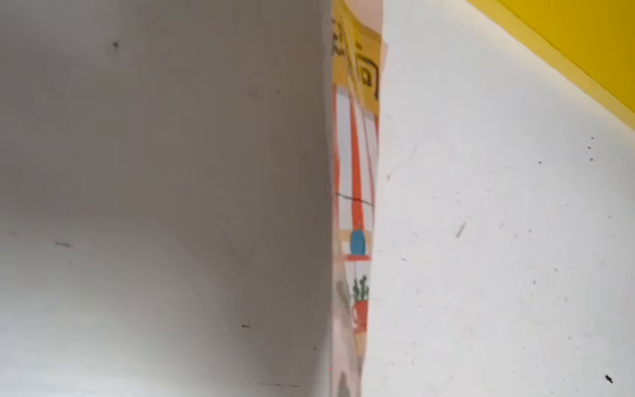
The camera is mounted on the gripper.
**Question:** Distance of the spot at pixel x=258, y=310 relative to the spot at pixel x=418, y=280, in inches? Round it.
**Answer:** 3 inches

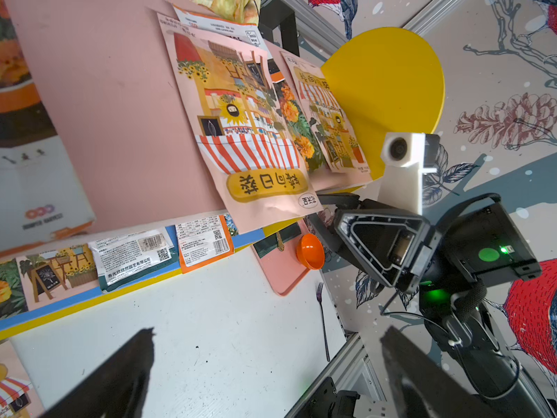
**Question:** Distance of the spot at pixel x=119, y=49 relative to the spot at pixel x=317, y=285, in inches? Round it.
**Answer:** 31 inches

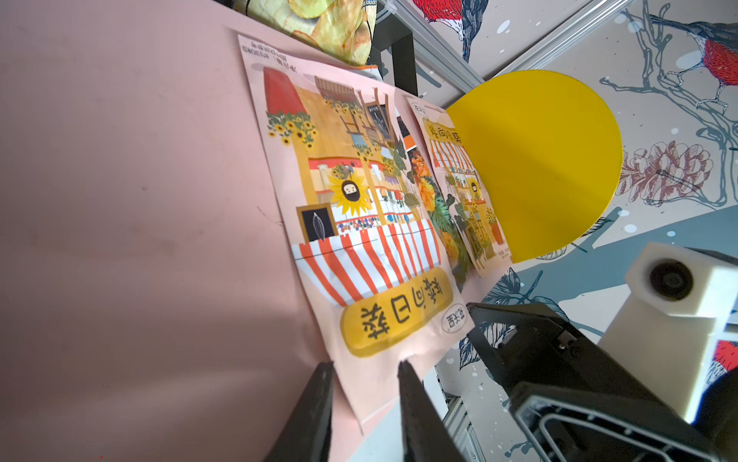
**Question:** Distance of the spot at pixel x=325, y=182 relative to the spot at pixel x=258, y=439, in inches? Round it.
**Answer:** 4 inches

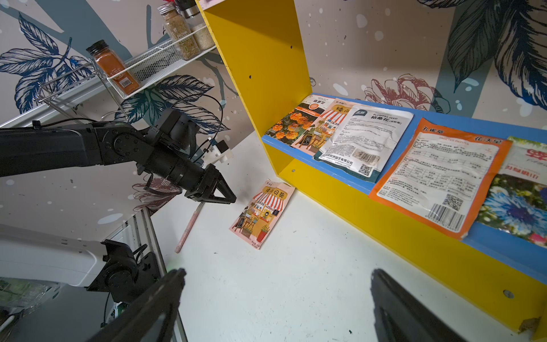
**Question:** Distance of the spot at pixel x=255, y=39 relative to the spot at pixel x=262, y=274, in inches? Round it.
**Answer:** 18 inches

